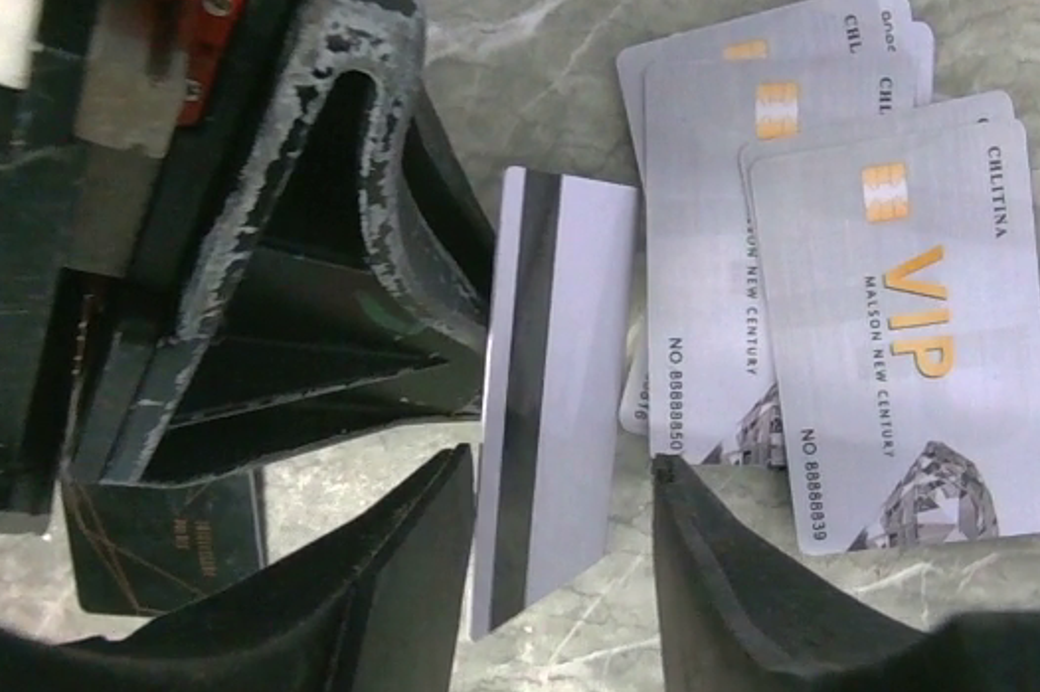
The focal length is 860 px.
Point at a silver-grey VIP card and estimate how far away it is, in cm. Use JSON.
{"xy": [890, 214], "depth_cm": 17.5}
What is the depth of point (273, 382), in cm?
13.6
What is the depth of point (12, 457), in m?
0.111
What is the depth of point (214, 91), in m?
0.077
